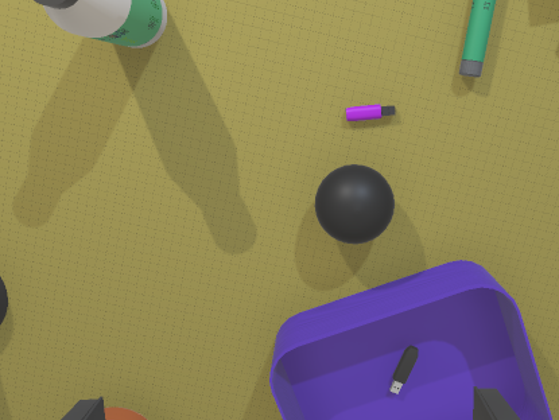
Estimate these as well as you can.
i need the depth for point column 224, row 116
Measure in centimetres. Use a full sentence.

The range from the camera to point column 224, row 116 is 48.9 cm.

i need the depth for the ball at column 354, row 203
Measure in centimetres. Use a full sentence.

The range from the camera to the ball at column 354, row 203 is 43.0 cm.

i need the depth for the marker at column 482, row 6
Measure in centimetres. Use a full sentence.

The range from the camera to the marker at column 482, row 6 is 43.8 cm.

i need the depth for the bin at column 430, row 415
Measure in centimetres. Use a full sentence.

The range from the camera to the bin at column 430, row 415 is 53.2 cm.

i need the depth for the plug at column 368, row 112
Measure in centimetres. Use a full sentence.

The range from the camera to the plug at column 368, row 112 is 47.0 cm.

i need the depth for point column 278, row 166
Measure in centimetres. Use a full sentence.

The range from the camera to point column 278, row 166 is 49.5 cm.

